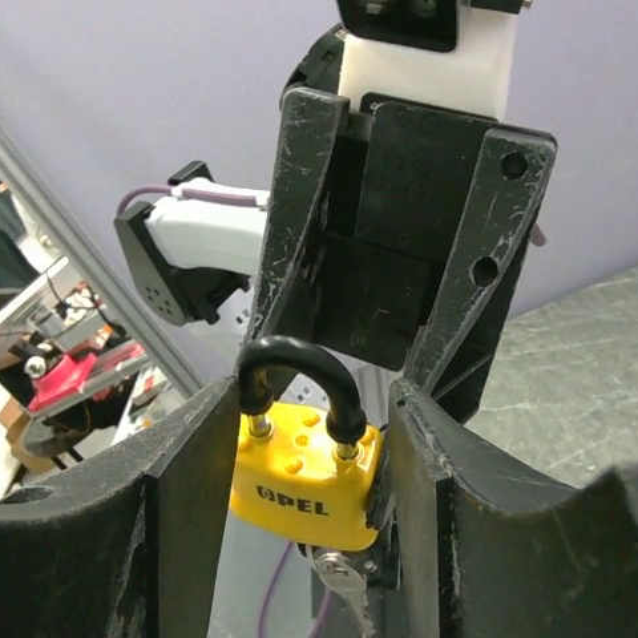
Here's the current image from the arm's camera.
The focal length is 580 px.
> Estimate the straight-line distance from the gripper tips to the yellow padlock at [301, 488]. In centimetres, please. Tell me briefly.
It's 3.1 cm.
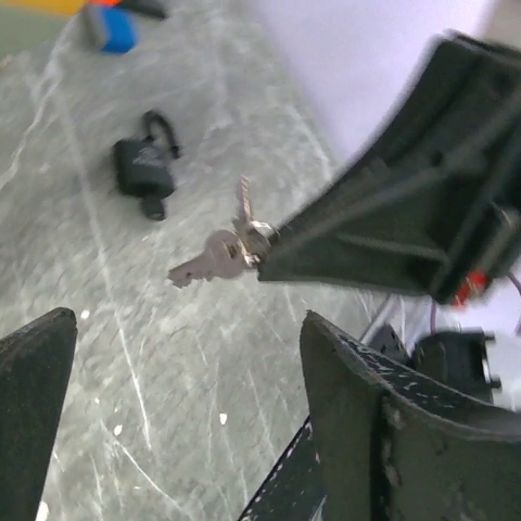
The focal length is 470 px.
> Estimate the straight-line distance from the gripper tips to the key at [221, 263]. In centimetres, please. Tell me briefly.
It's 5.6 cm.
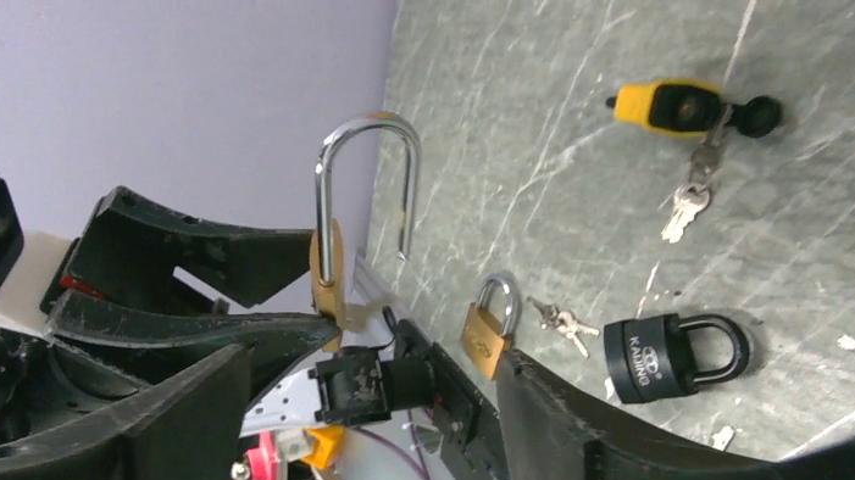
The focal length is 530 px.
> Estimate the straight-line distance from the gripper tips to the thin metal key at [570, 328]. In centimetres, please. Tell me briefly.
It's 32.5 cm.
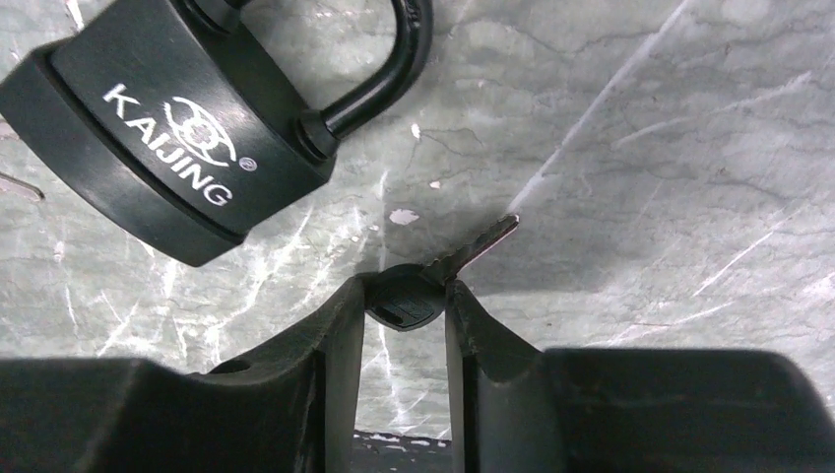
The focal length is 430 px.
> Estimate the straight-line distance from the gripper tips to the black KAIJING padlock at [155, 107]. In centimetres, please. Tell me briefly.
It's 9.1 cm.
